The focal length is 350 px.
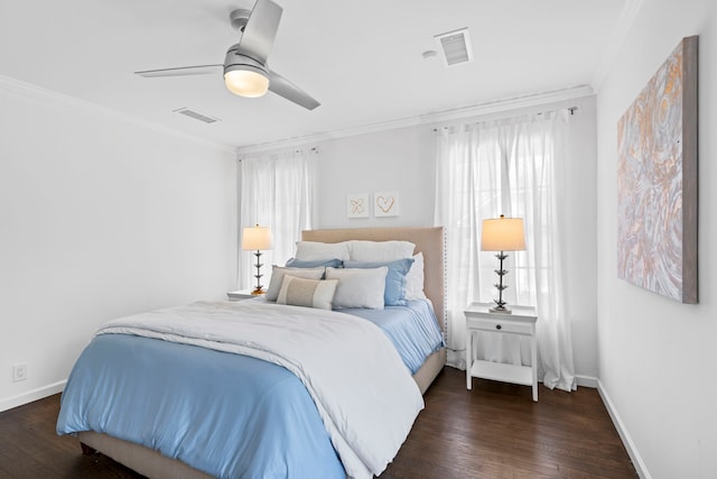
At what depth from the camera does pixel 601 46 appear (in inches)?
96.6

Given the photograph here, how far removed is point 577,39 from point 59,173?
430 centimetres

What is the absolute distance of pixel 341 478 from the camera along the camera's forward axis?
1.54 metres

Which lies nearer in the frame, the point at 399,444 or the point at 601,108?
the point at 399,444

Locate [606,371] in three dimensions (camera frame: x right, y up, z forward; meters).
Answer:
(1.93, -1.03, 2.72)

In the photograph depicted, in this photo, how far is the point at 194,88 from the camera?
303 centimetres

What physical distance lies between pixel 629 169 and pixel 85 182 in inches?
171

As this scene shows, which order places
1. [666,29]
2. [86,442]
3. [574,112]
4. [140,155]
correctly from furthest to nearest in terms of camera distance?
[140,155], [574,112], [86,442], [666,29]

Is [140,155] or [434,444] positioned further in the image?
[140,155]

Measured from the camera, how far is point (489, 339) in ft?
11.1

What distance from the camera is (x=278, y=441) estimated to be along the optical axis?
53.7 inches

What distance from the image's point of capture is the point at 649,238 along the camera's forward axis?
168cm

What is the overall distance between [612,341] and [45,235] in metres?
4.66

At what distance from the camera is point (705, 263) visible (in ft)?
4.17

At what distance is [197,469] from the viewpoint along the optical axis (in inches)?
59.6

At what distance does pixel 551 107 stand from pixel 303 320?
2930 millimetres

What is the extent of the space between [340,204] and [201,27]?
7.92 feet

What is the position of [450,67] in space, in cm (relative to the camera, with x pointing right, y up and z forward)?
(72, 134, 273)

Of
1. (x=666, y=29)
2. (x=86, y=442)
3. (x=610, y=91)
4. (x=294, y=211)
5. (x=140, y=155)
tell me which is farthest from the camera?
(x=294, y=211)

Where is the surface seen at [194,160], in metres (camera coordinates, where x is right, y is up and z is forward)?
(-2.07, 0.99, 4.43)

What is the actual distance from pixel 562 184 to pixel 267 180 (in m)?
3.47

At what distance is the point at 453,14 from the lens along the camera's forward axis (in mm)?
2094

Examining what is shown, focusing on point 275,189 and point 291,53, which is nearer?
point 291,53
